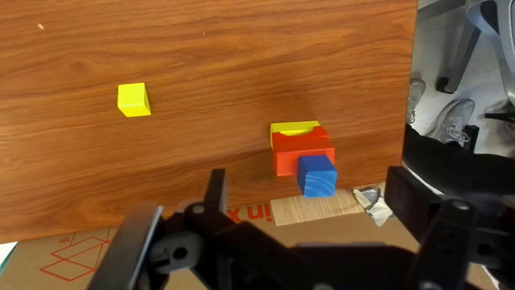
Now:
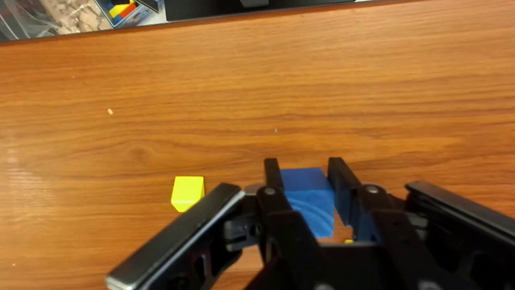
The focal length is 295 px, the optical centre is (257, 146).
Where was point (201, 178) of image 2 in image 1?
[142, 84]
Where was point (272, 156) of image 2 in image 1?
[203, 57]
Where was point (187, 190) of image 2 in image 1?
[131, 96]
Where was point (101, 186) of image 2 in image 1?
[48, 101]
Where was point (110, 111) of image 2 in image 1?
[40, 26]
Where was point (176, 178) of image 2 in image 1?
[119, 86]
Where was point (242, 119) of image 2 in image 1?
[171, 25]
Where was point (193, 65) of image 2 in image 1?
out of view
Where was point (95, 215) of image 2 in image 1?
[48, 130]
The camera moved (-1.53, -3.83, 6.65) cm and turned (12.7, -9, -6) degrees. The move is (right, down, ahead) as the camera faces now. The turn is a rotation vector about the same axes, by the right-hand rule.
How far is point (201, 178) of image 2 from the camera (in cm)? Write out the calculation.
Match in image 1: (142, 84)
Lens distortion: small
With the camera's turn undone = (142, 84) rotated by (-12.7, 9, 6) degrees = (198, 143)
Shift in y = 143 - 178 = -35 px
Pixels from centre = 143 - 146 = -3 px
Depth = (focal length · move down - pixels from centre · move ahead) / shift = (295 · (-3.83) - (-3) · 6.65) / (-35) = (-1129.85 - (-19.95)) / (-35) = -1109.9 / (-35) = 31.7 cm
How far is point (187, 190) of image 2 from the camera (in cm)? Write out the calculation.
Match in image 1: (131, 96)
Lens distortion: small
With the camera's turn undone = (131, 96) rotated by (-12.7, 9, 6) degrees = (186, 153)
Shift in y = 153 - 190 = -37 px
Pixels from centre = 153 - 146 = 7 px
Depth = (focal length · move down - pixels from centre · move ahead) / shift = (295 · (-3.83) - 7 · 6.65) / (-37) = (-1129.85 - 46.55) / (-37) = -1176.4 / (-37) = 31.8 cm
